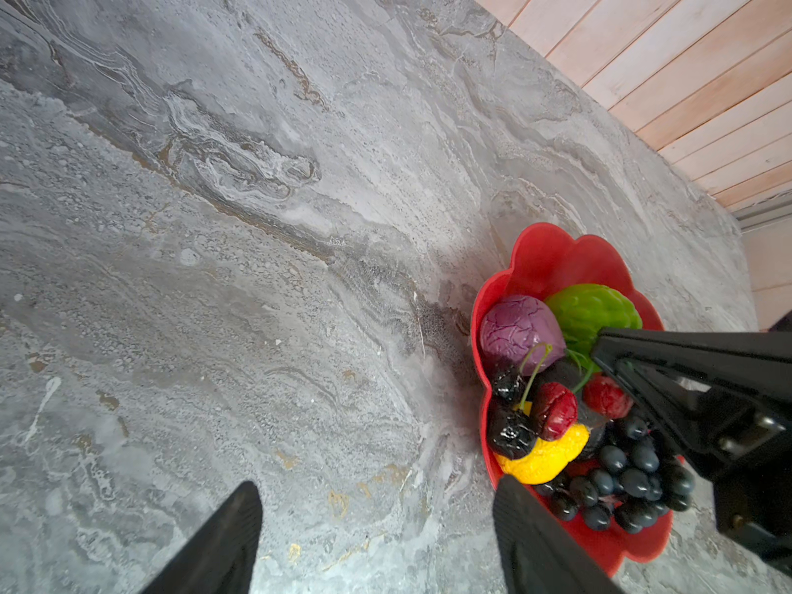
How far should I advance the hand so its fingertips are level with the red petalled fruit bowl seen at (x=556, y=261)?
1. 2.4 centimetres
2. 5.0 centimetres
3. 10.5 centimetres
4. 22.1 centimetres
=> 4.
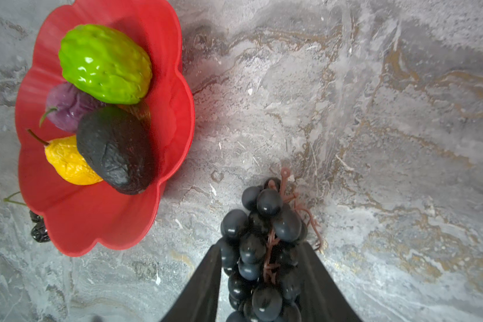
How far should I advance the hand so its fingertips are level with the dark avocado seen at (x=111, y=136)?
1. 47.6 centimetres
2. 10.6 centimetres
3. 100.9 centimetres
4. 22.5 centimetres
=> 2.
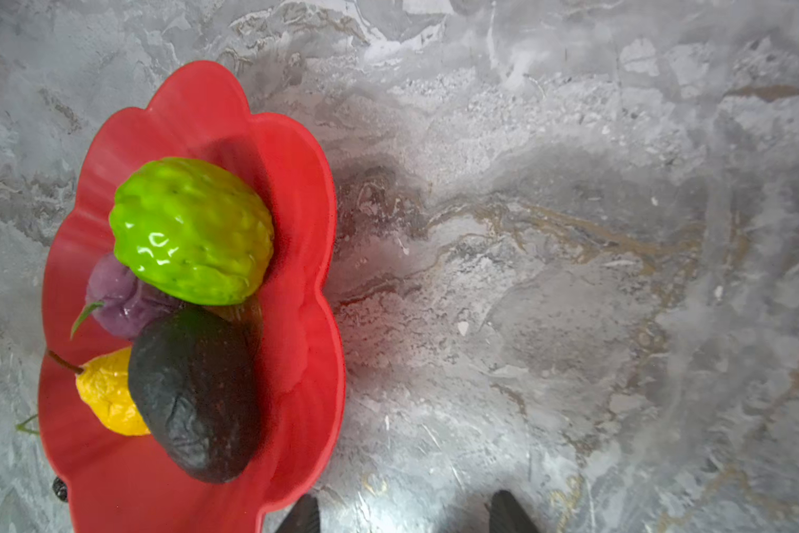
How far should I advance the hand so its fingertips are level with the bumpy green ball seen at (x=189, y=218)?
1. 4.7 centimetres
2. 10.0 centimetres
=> 2.
